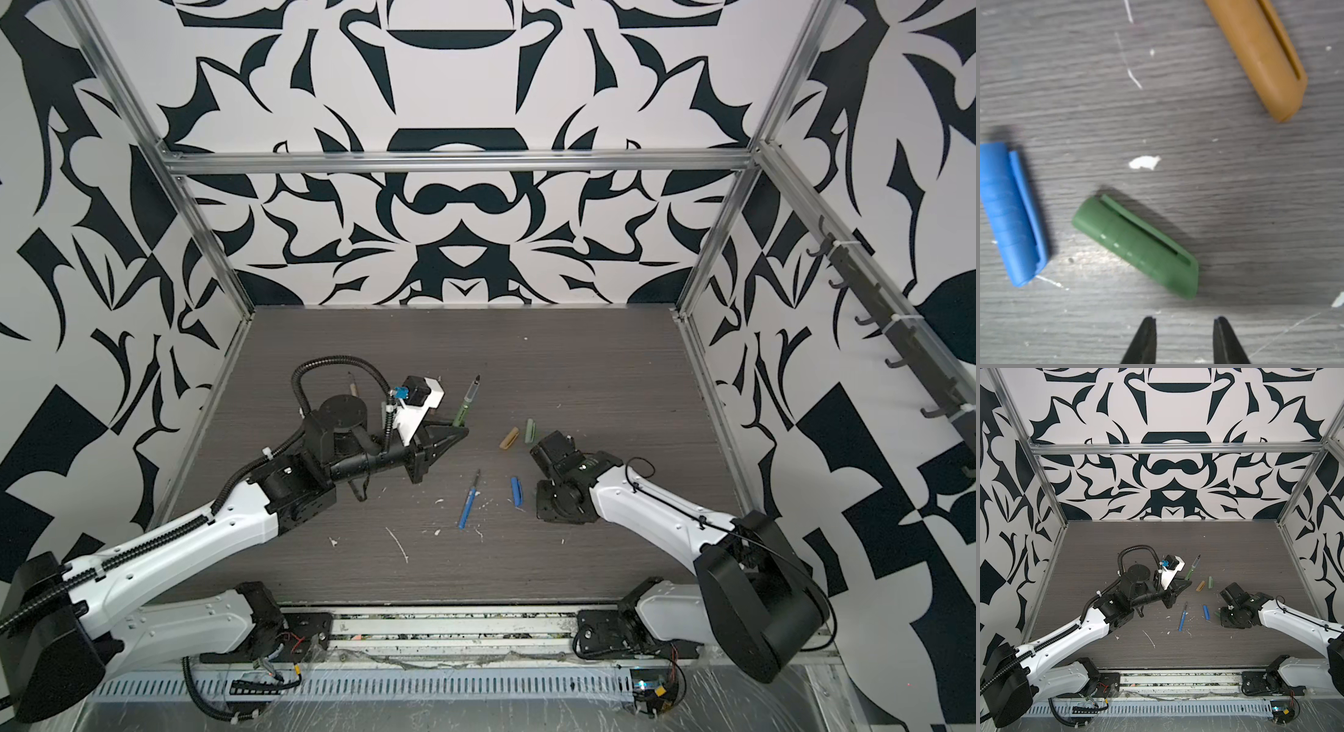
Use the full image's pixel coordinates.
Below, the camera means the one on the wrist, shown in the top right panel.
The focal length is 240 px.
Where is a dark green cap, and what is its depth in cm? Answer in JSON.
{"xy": [1135, 246], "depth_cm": 9.8}
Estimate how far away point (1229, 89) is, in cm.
9.2
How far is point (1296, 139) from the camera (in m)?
0.094
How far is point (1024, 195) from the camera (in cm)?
10.1
